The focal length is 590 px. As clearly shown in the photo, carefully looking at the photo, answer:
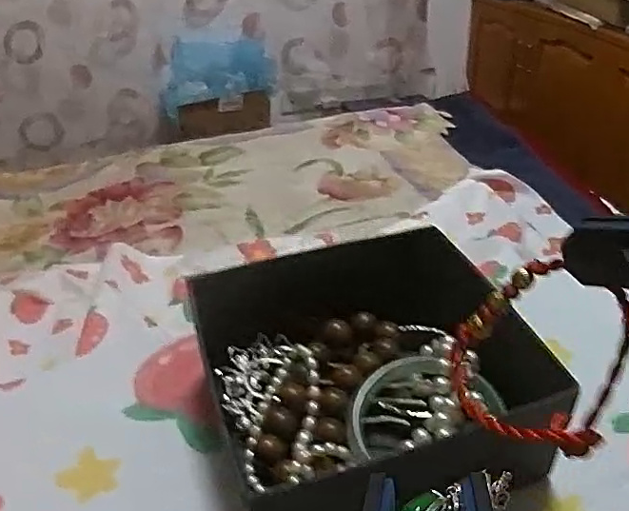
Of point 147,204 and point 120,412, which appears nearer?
point 120,412

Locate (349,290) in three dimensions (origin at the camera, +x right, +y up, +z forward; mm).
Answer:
(18, -18, 297)

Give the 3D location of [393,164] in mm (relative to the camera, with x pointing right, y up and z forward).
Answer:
(159, 191, 1204)

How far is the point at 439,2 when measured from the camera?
2.087 m

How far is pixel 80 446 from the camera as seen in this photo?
0.261 metres

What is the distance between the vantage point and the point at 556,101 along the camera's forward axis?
70.23 inches

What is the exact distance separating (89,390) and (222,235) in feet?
2.336

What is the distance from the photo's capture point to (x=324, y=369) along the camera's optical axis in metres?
0.268

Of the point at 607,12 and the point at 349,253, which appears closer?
the point at 349,253

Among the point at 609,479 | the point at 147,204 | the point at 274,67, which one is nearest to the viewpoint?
the point at 609,479

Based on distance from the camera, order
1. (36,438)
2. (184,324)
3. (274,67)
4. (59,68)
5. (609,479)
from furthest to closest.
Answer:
(274,67) → (59,68) → (184,324) → (36,438) → (609,479)

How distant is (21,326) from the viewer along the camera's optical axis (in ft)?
2.506

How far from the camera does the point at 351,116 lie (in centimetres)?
139.1

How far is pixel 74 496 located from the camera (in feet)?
0.775

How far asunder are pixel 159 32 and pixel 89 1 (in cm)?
27.6

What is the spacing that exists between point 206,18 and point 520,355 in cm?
193.6

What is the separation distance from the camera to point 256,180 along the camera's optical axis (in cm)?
116.4

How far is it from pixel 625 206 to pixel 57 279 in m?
1.503

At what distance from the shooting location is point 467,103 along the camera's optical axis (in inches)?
57.30

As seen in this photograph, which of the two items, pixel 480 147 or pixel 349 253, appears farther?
pixel 480 147

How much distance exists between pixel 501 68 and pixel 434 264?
199.8 centimetres

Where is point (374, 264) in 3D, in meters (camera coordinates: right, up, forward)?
(0.030, -0.004, 0.294)

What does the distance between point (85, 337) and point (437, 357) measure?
512 mm
